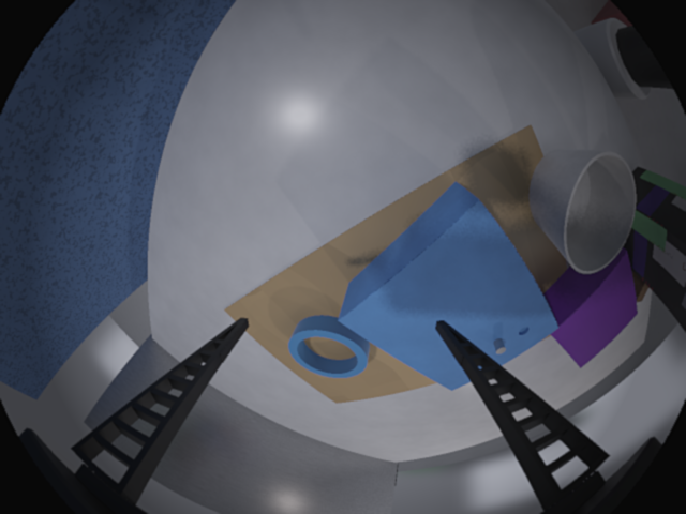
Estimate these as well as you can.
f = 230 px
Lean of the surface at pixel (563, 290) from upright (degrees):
0
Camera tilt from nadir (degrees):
32
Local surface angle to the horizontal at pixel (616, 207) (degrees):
84
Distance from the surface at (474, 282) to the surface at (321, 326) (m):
0.164
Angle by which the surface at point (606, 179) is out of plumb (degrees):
7
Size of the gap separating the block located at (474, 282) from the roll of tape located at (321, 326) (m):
0.042
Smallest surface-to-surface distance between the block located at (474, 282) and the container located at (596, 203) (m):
0.031
